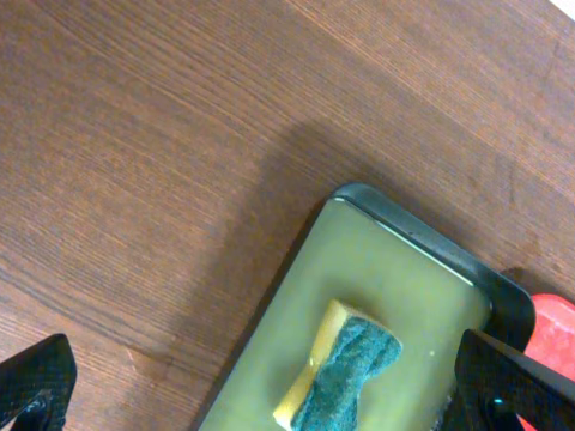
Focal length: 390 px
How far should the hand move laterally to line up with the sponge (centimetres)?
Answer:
right: 6.2 centimetres
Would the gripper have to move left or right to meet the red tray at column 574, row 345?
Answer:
right
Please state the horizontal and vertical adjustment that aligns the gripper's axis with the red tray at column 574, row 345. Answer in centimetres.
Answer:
right: 27.2 centimetres, then down: 18.0 centimetres
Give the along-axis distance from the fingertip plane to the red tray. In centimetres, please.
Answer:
~18.5 centimetres
